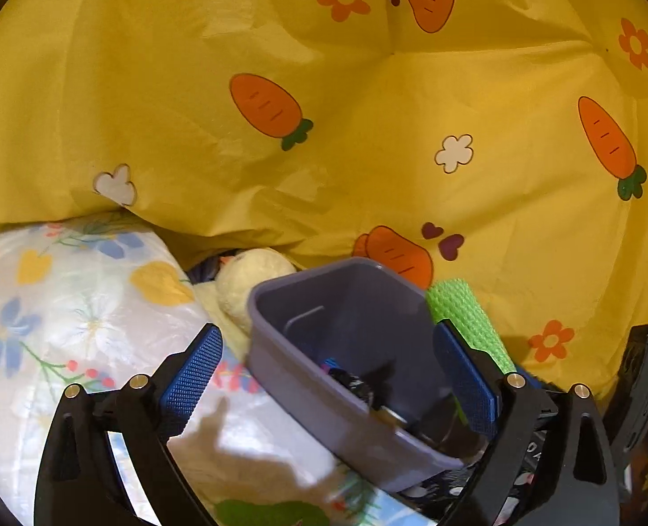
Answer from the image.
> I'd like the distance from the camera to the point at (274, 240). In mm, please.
523mm.
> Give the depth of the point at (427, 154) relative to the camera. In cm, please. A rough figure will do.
39cm.
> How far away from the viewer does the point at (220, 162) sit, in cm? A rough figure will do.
38cm.
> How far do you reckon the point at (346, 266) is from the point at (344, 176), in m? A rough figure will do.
0.21m.
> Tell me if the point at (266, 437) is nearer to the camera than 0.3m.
Yes.
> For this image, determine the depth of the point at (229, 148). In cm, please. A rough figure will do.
38cm.
